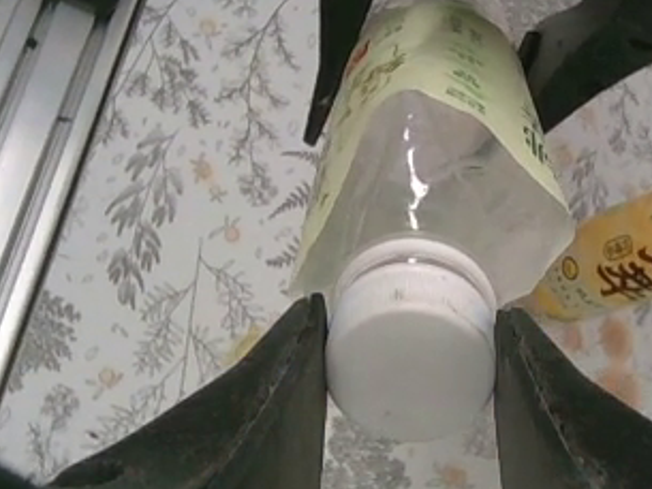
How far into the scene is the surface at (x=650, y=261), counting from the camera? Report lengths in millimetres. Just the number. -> 452
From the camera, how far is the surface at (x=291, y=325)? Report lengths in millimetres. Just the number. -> 134
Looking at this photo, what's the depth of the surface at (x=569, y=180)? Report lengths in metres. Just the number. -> 0.614
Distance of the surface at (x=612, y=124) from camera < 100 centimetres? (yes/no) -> yes
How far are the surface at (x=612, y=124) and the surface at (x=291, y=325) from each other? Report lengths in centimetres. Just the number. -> 57.3
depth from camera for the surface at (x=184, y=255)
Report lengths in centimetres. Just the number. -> 49.6
